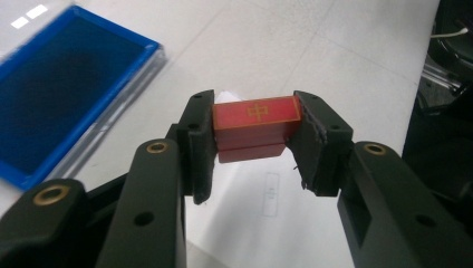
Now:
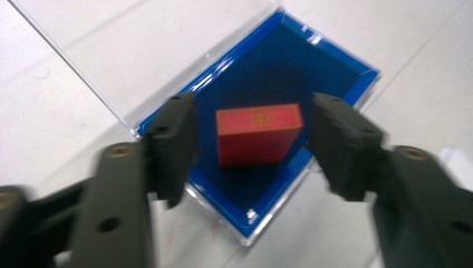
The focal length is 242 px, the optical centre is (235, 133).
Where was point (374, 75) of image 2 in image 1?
[156, 45]
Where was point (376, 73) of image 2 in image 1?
[158, 43]
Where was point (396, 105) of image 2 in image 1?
[188, 67]
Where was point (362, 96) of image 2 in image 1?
[146, 64]
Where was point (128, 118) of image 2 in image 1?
out of view
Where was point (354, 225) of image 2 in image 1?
hidden
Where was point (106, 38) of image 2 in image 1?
out of view
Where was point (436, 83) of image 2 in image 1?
[222, 44]
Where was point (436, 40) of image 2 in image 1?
[226, 11]
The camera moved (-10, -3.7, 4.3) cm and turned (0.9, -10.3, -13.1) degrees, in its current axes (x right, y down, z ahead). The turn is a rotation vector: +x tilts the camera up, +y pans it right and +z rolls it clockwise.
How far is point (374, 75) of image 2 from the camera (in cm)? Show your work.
Same point in image 1: (156, 45)
Lens distortion: small
Corrected for the turn = (156, 45) rotated by (-0.9, 10.3, 13.1) degrees = (222, 42)
Parallax in x = 222 − 374 = -152 px
Pixels from centre = 222 − 235 = -13 px
Depth = (focal length × move right − pixels from centre × move ahead) ÷ parallax = (242 × (-10) − (-13) × 4.3) ÷ (-152) = (-2420 − (-55.9)) ÷ (-152) = -2364.1 ÷ (-152) = 15.6 cm
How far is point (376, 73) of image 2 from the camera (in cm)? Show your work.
Same point in image 1: (158, 43)
Lens distortion: small
Corrected for the turn = (158, 43) rotated by (-0.9, 10.3, 13.1) degrees = (225, 40)
Parallax in x = 225 − 376 = -151 px
Pixels from centre = 225 − 235 = -10 px
Depth = (focal length × move right − pixels from centre × move ahead) ÷ parallax = (242 × (-10) − (-10) × 4.3) ÷ (-151) = (-2420 − (-43)) ÷ (-151) = -2377 ÷ (-151) = 15.7 cm
